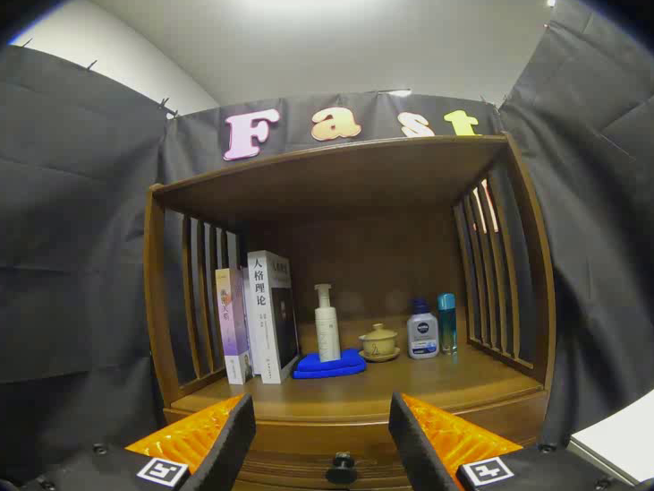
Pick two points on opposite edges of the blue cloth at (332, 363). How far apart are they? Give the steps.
Physical span ≈ 12.7 cm
Endpoints: (295, 368), (363, 360)
Span in the image = √((363 − 295)² + (368 − 360)²) = 68 px
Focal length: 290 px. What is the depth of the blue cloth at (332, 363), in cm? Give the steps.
Depth = focal length × physical span ÷ span in the image = 290 × 12.7 ÷ 68 = 54.2 cm
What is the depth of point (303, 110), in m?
1.28
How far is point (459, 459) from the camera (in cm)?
7.7
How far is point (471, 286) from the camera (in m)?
0.60
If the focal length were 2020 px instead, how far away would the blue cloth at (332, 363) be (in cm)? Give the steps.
Depth = focal length × physical span ÷ span in the image = 2020 × 12.7 ÷ 68 = 377.3 cm
